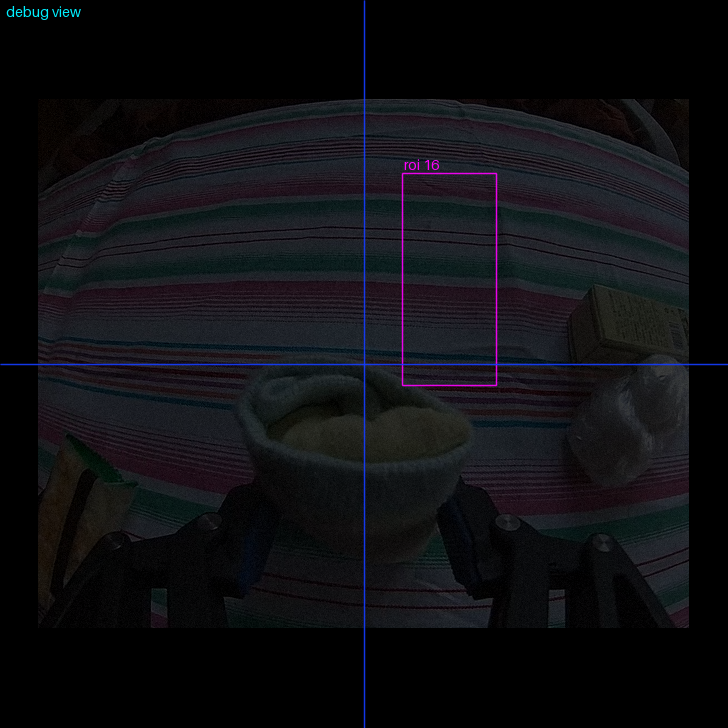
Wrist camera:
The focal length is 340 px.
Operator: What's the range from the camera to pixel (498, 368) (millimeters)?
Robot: Close to 146 mm.
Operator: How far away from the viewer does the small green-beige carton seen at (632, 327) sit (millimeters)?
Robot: 117 mm or so.
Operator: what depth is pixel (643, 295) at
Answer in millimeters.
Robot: It's roughly 155 mm from the lens.
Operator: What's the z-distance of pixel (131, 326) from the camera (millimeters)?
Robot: It's about 168 mm away.
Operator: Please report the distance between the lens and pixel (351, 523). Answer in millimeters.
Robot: Its depth is about 74 mm.
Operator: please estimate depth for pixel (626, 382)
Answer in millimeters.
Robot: Roughly 112 mm.
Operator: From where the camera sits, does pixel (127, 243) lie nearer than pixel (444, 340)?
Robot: No
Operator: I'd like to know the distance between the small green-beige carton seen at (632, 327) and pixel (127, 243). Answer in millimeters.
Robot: 313 mm or so.
